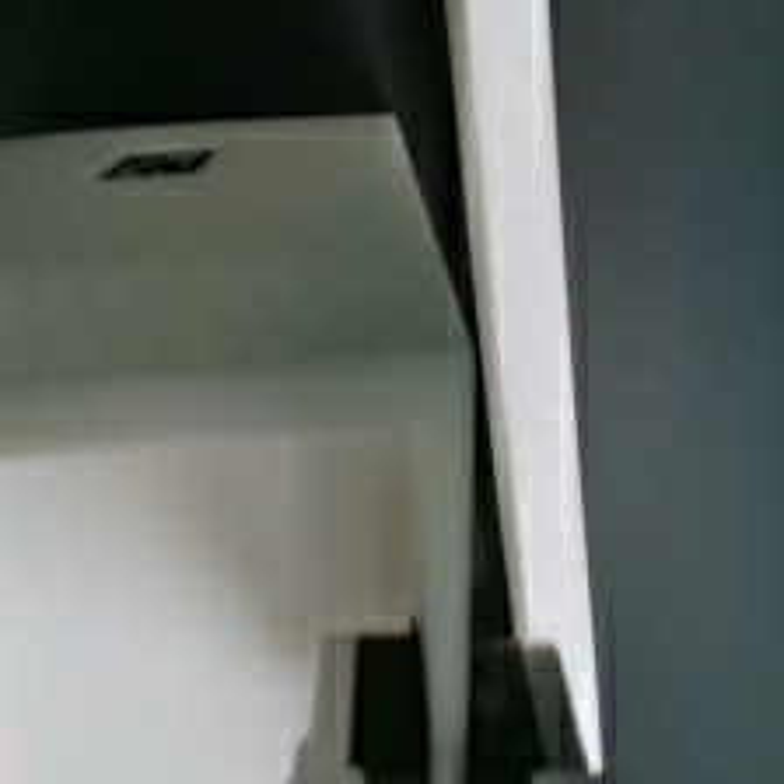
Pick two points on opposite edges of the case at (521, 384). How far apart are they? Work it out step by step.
True span ≈ 2.5 cm
Endpoints: (489, 387), (573, 381)
Span in the image = √((573 - 489)² + (387 - 381)²) = 84 px
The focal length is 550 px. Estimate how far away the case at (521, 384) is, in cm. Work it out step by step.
Depth = focal length × true span / span in the image = 550 × 2.5 / 84 = 16.4 cm
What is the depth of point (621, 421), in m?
0.199
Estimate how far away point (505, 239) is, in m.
0.152
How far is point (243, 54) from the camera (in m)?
0.163
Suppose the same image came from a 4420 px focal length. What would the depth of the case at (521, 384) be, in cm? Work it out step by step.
Depth = focal length × true span / span in the image = 4420 × 2.5 / 84 = 131.5 cm
